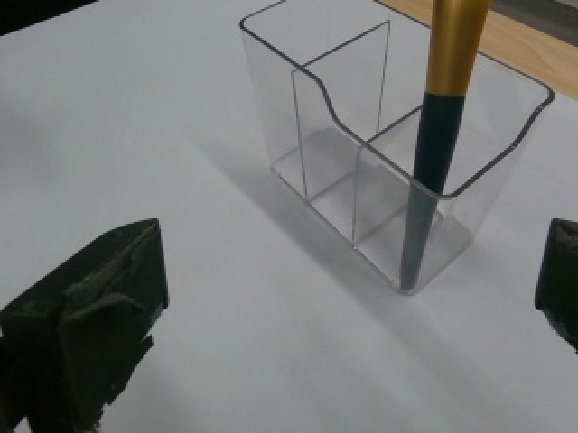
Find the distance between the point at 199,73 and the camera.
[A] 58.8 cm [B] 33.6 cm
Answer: B
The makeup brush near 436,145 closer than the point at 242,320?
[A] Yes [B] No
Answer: A
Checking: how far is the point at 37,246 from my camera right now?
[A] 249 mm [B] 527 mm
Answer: A
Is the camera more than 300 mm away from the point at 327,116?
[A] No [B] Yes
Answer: A
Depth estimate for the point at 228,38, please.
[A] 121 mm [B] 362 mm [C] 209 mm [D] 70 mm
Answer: B
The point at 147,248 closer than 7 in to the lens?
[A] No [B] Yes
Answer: B
